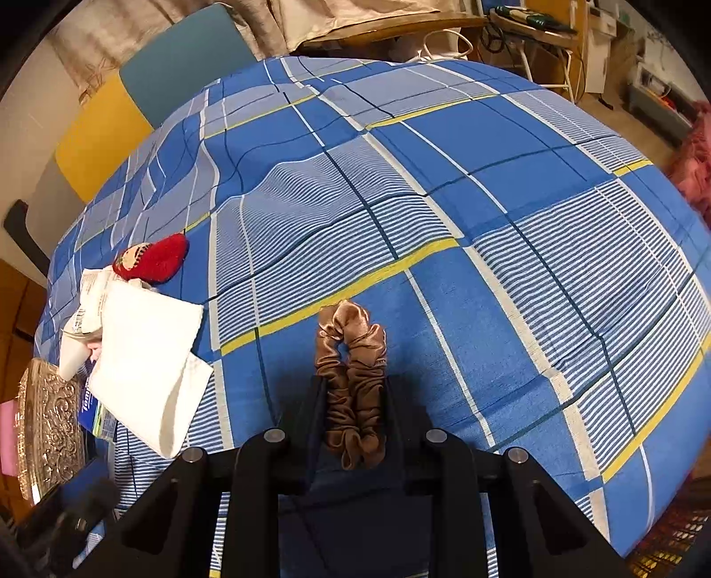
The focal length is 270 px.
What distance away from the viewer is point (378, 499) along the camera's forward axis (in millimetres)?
104

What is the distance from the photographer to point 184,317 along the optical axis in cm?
17.1

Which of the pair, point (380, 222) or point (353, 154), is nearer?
point (380, 222)

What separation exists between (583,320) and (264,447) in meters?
0.156

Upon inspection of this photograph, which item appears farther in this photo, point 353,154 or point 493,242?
point 353,154

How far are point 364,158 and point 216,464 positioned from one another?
224 millimetres

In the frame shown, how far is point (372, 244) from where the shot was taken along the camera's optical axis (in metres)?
0.161

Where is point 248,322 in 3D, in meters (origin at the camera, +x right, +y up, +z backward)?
(-0.068, -0.008, -0.169)

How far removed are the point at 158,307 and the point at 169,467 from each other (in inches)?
5.96

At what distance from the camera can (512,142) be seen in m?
0.168

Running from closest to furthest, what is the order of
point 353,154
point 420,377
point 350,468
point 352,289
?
1. point 350,468
2. point 420,377
3. point 352,289
4. point 353,154

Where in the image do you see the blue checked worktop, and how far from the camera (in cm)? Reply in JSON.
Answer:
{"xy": [445, 214], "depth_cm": 15.6}

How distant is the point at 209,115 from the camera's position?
1.005 ft

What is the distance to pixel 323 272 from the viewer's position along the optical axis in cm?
16.4

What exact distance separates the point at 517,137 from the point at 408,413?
236 millimetres

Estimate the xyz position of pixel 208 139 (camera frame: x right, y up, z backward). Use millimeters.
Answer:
(-196, 232, -279)

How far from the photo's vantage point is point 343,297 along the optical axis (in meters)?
0.153

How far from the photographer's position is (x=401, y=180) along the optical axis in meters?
0.178

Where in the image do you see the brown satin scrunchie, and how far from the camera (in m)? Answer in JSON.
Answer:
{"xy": [351, 378], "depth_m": 0.115}
